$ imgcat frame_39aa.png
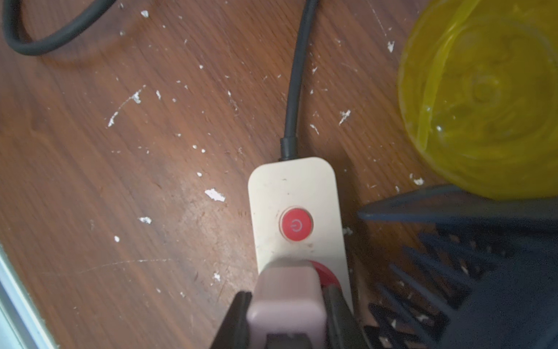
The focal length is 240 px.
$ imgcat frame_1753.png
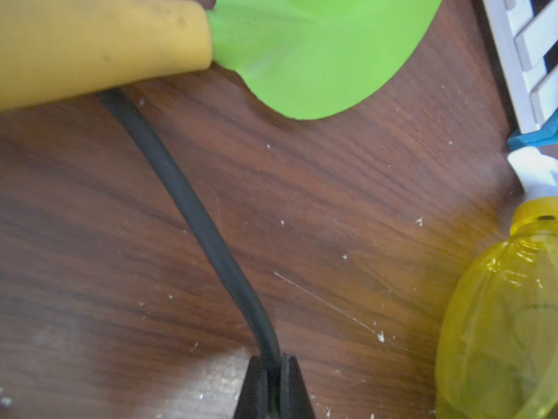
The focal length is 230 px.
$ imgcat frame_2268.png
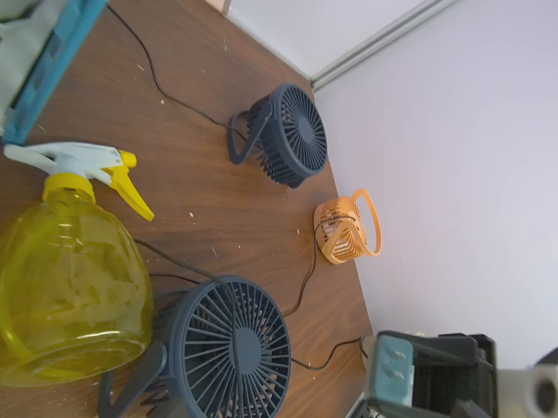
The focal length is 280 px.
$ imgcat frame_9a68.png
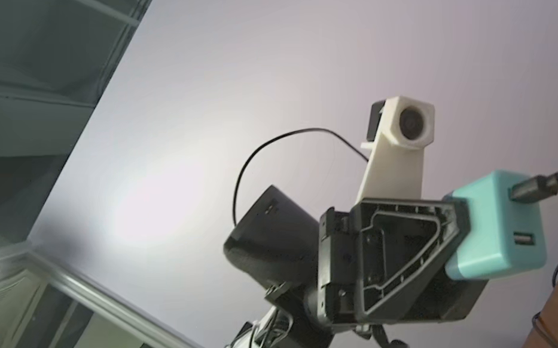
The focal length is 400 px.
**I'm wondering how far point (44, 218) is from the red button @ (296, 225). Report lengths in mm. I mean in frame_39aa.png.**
167 mm

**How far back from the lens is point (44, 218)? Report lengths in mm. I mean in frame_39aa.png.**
158 mm

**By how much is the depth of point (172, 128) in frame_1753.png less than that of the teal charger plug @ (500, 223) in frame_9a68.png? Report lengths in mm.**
68 mm

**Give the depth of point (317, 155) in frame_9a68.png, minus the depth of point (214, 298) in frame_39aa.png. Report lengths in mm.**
619 mm

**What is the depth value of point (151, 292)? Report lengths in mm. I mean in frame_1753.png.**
85 mm

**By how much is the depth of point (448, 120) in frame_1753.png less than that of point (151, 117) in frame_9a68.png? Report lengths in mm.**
709 mm

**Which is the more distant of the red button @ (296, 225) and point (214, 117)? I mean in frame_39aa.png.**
point (214, 117)

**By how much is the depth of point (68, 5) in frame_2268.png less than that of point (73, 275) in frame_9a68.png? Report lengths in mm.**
731 mm

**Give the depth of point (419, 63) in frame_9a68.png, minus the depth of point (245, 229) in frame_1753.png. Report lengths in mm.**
596 mm

